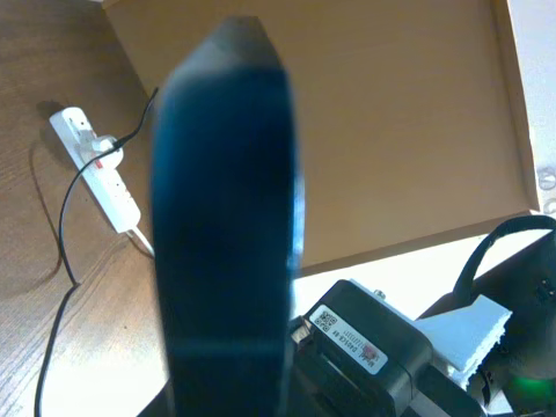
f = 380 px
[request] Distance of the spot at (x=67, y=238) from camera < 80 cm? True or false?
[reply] True.
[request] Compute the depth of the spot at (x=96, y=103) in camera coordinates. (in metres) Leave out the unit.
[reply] 0.667
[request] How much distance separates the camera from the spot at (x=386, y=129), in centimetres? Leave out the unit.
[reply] 90.8
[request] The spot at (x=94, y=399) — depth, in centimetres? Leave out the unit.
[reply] 43.4
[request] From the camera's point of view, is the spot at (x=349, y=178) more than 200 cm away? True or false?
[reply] False.
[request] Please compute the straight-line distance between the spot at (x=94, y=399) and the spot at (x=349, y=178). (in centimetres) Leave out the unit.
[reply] 72.0
